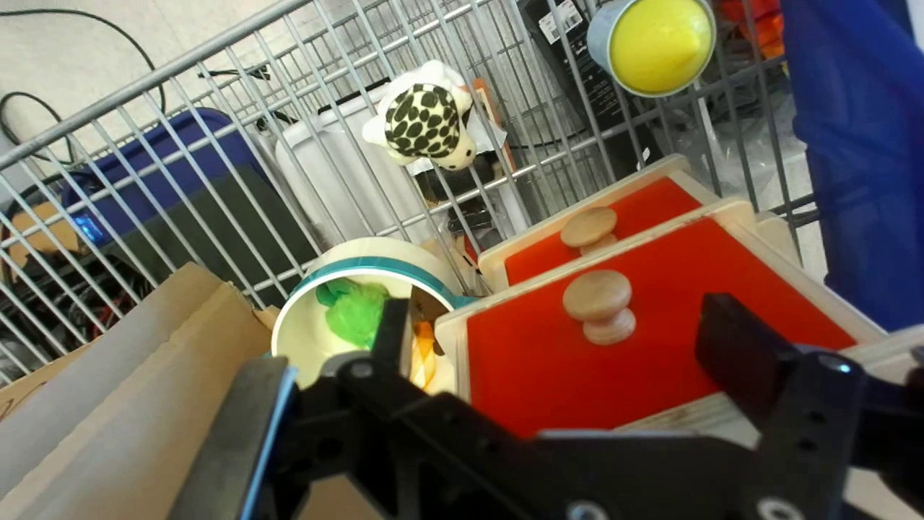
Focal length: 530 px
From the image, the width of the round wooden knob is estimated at 2.3 cm.
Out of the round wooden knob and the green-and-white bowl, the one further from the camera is the green-and-white bowl.
